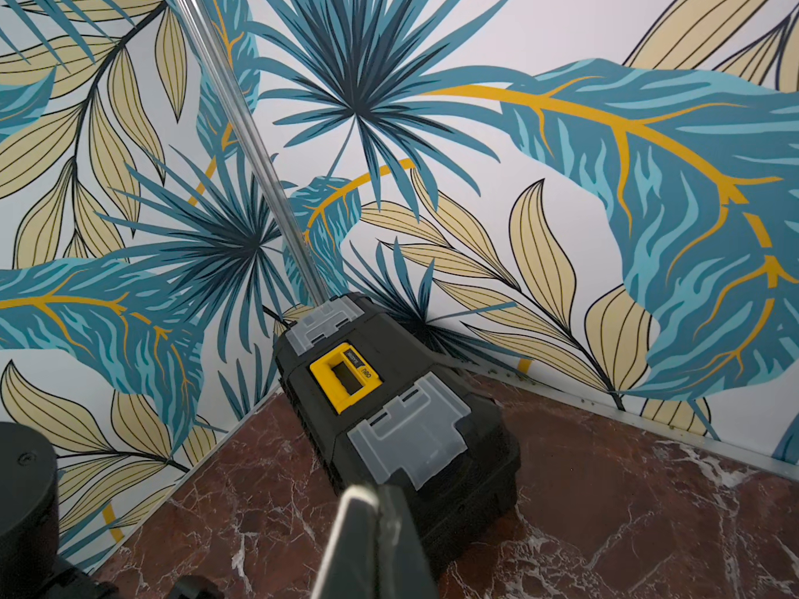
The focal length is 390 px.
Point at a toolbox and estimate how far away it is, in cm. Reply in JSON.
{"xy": [397, 421], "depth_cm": 46.6}
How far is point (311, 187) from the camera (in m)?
0.80
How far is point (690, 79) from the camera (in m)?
0.36
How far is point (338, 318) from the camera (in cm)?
68.3
